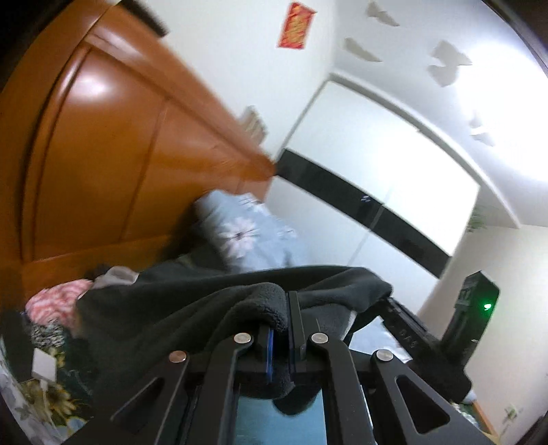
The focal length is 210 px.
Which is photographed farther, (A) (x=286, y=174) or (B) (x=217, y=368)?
(A) (x=286, y=174)

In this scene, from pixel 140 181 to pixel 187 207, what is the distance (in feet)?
0.875

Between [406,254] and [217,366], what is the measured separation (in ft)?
7.088

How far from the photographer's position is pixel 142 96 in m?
0.294

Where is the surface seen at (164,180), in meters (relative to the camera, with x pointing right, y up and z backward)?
(-0.302, 0.162, -0.489)

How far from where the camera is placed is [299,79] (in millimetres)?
1241

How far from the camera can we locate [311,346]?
7.7 cm

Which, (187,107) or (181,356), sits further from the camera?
(187,107)

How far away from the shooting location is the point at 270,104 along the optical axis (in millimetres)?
1132

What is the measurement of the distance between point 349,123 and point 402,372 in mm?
2184

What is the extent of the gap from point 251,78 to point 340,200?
1.332 meters

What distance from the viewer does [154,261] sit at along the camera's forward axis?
62.9 centimetres

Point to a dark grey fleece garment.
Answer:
(192, 301)

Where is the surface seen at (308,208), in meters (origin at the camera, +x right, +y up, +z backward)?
(0.286, 0.301, -1.895)

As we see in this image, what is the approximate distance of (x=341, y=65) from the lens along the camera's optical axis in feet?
5.173

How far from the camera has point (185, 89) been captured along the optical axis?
1.337ft

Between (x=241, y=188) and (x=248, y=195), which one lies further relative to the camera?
(x=241, y=188)

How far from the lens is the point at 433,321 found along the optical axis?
8.563 ft
